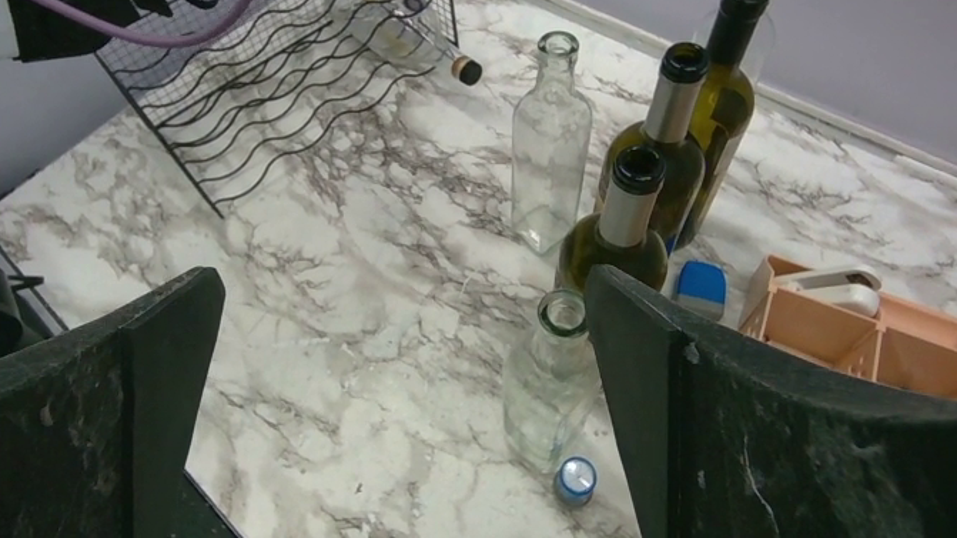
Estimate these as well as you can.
[request] Please say distance from gripper finger tip until the wine bottle near x=611, y=239. No need to be exact. Tell me briefly.
[reply] The fingertips are 27cm from the wine bottle near x=611, y=239.
[request] How far is it, along the gripper's heading, from the fingertips to the black cap near x=639, y=167? No need to be exact. Tell me briefly.
[reply] 16cm more.
[request] Which way is the black cap near x=639, y=167 from the gripper, left or right? Tell me briefly.
[reply] From what I can see, right.
